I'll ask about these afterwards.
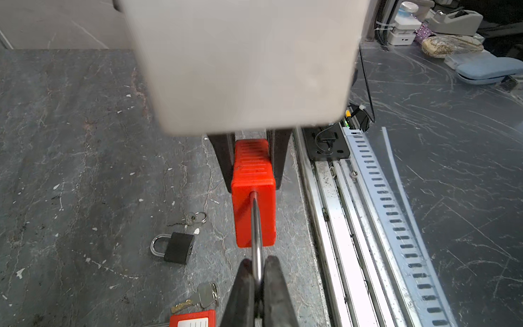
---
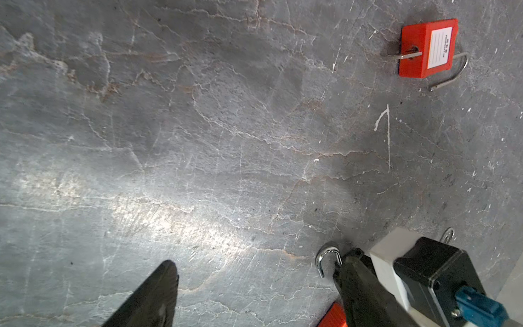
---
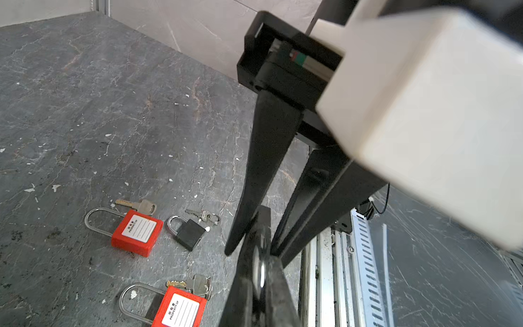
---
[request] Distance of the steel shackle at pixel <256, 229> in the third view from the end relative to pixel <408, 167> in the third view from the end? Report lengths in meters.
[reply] ~0.386 m
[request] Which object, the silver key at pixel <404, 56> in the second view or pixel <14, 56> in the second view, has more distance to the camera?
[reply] The silver key at pixel <404, 56> in the second view
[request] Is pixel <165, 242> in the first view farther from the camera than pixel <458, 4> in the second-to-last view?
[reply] Yes
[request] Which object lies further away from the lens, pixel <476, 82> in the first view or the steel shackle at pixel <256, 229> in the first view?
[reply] Pixel <476, 82> in the first view
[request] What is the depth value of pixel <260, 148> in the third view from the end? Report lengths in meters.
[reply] ~0.137 m
